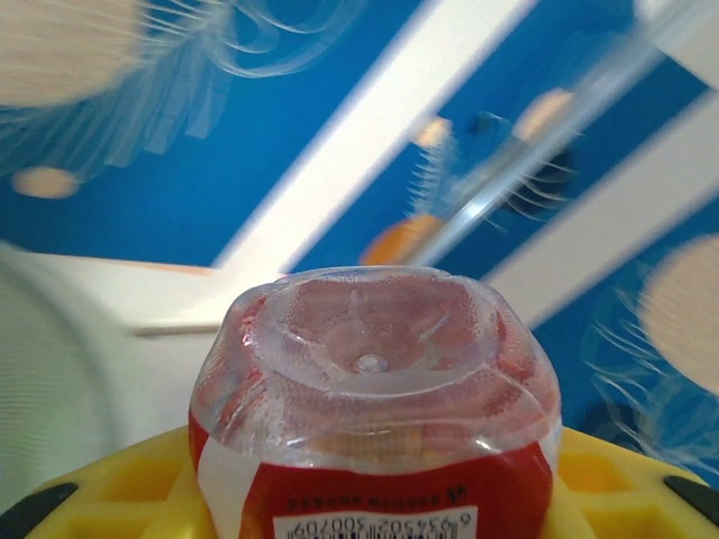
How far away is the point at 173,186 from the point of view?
0.446 m

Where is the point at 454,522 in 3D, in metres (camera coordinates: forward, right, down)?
(0.063, 0.014, 0.036)

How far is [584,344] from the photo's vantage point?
70.7 cm

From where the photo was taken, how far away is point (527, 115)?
0.696 m

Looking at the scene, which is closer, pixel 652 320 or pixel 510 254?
pixel 652 320

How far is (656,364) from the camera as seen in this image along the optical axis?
0.651 m

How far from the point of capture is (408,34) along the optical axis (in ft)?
1.472

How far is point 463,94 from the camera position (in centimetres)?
57.3

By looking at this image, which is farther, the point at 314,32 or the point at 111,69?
the point at 314,32

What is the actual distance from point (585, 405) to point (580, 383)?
0.035 meters

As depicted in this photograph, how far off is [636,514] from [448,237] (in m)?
0.800

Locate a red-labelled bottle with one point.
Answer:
(371, 382)

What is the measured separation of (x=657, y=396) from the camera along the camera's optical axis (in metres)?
0.647

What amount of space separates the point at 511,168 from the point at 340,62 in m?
0.446

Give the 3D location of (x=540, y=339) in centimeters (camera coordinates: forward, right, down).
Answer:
(74.7, 30.7, 12.0)

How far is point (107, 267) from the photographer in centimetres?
48.5

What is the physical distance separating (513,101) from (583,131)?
16.7 centimetres

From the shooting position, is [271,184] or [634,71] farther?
[634,71]
